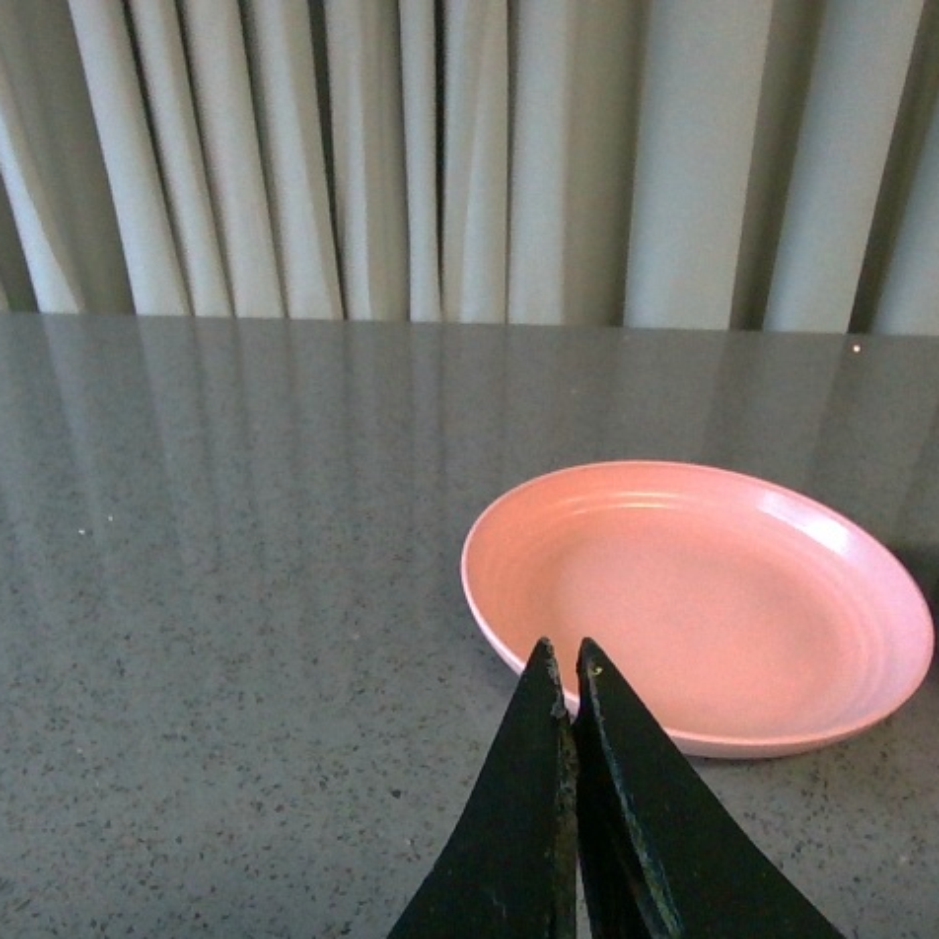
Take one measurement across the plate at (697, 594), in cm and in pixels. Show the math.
Real span ≈ 18.8 cm
Edge pixels: (469, 535), (921, 681)
Span in pixels = √((921 - 469)² + (681 - 535)²) = 475 px
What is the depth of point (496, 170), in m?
0.650
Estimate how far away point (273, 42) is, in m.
0.600
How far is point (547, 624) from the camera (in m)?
0.343
